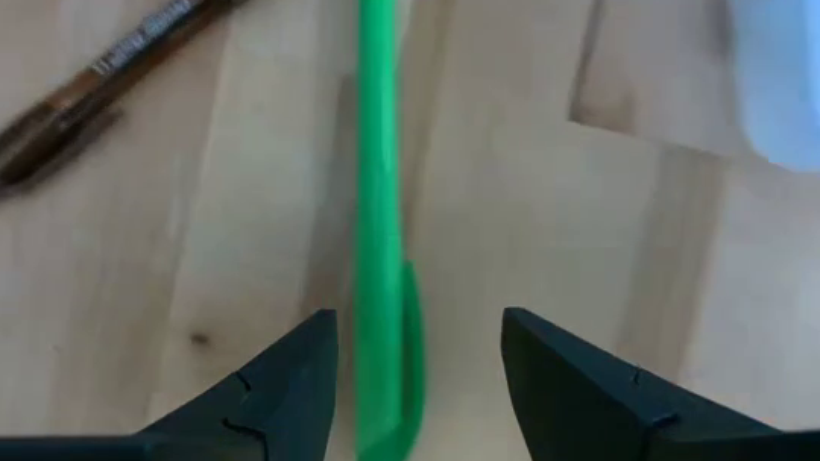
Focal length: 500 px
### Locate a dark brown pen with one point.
(67, 117)

